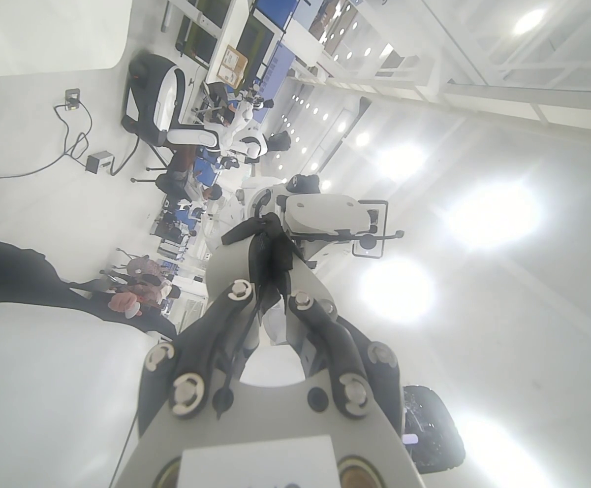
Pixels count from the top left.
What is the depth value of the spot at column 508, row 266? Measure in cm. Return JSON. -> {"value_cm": 318.1}
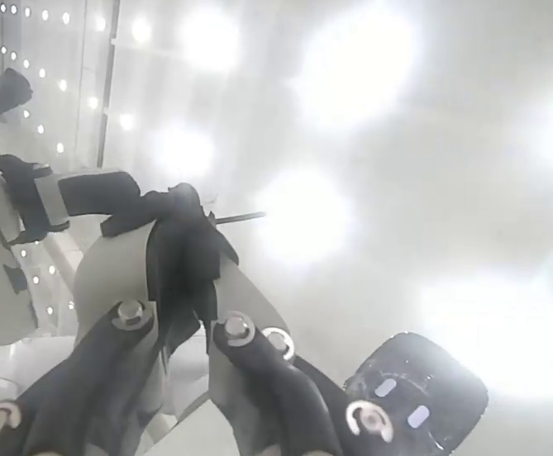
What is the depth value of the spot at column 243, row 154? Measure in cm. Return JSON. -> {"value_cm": 485.1}
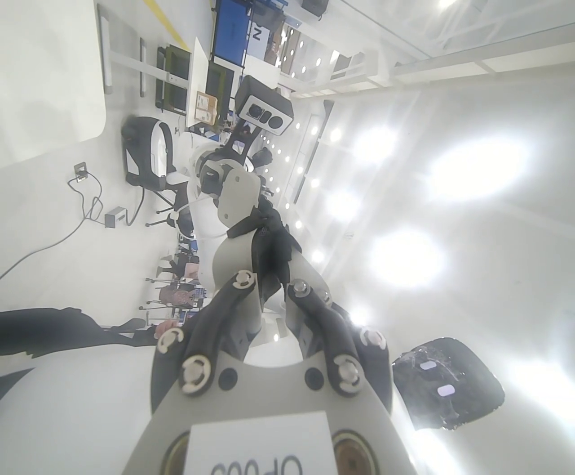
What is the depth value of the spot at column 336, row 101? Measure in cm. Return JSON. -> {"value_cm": 580.1}
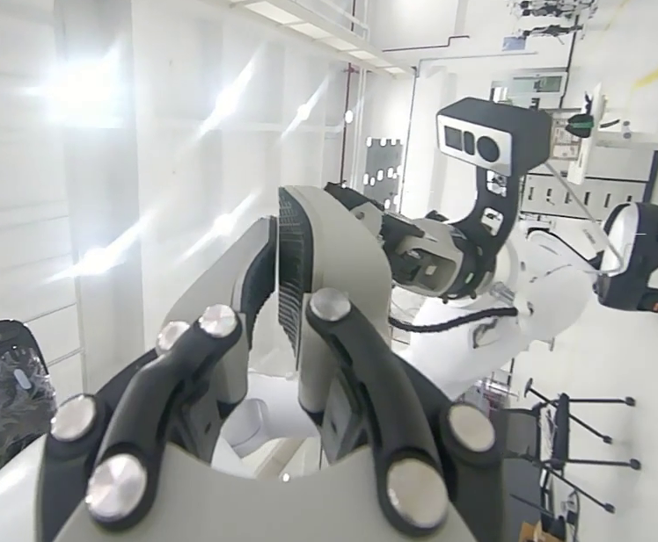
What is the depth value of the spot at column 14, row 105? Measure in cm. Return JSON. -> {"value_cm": 356.8}
